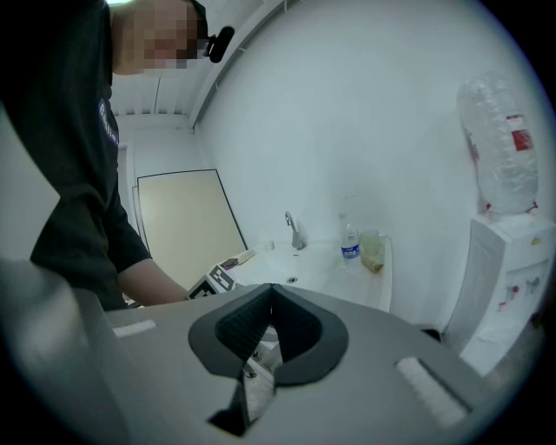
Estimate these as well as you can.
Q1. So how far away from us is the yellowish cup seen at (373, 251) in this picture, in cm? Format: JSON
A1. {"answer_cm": 47.9}

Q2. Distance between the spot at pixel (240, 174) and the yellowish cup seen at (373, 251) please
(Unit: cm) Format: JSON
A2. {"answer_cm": 118.0}

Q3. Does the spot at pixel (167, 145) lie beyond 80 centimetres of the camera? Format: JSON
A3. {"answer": true}

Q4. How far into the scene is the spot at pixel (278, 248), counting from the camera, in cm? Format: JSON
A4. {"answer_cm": 102.5}

